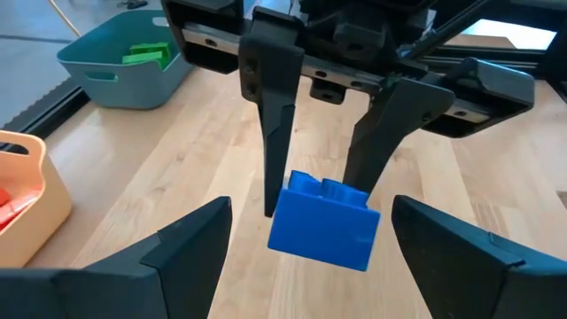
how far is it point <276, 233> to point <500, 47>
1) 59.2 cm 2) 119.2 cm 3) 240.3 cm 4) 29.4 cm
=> 1)
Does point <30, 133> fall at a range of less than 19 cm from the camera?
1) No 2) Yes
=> 1)
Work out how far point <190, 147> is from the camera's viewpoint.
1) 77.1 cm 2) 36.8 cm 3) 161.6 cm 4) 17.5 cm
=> 2)
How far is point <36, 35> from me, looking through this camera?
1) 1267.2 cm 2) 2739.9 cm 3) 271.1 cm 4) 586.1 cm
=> 3)
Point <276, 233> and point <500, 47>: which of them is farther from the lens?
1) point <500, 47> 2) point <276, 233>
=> 1)
